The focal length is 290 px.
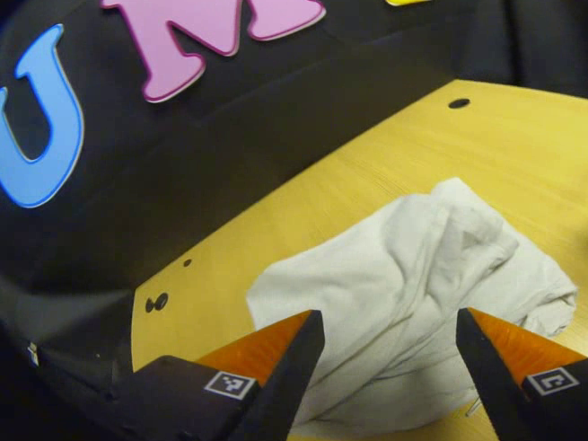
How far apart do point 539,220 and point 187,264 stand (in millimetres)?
704

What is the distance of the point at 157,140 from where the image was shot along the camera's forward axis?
48.6 cm

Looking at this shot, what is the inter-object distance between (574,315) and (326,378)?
0.827 ft

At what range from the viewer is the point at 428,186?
1.352 feet

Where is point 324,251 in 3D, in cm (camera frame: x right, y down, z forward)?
(3.6, 4.2, 34.9)

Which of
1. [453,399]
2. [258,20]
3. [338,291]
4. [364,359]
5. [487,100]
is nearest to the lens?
[453,399]

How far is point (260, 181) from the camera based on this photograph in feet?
2.077

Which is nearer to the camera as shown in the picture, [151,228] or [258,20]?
[258,20]

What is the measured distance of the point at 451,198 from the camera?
310 millimetres

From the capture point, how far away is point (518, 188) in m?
0.303

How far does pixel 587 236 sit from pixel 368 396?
1.021 feet

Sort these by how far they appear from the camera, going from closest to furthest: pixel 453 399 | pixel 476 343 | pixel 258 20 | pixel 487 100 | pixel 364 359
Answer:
pixel 476 343, pixel 453 399, pixel 364 359, pixel 258 20, pixel 487 100

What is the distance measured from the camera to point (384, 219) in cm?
32.9

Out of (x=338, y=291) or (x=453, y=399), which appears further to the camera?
(x=338, y=291)

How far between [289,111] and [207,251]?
1.289ft

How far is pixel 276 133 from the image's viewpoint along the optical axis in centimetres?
56.5

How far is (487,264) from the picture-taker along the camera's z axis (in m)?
0.212

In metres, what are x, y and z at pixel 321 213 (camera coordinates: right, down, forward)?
(0.050, -0.015, 0.520)

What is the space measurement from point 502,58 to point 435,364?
0.861 m

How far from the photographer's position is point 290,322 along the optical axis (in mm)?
137

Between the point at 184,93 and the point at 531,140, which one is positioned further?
the point at 184,93

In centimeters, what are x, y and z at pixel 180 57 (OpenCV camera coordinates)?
(-22.7, -29.8, 40.4)

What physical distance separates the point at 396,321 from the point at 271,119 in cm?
46.8
